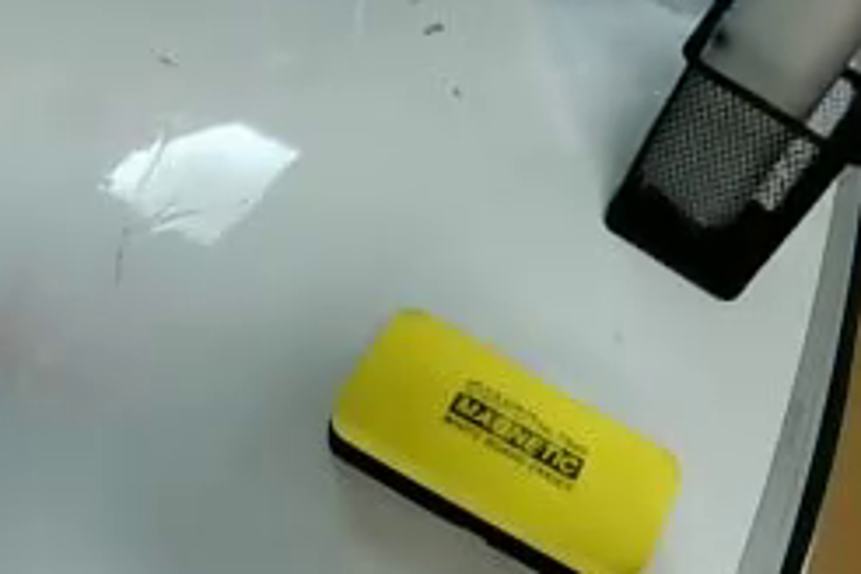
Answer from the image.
What's the end-to-end length of the eraser located at [498, 449]?

10.9 cm

Which object lies further away from the lens, the eraser located at [498, 449] or the holder located at [733, 159]?

the holder

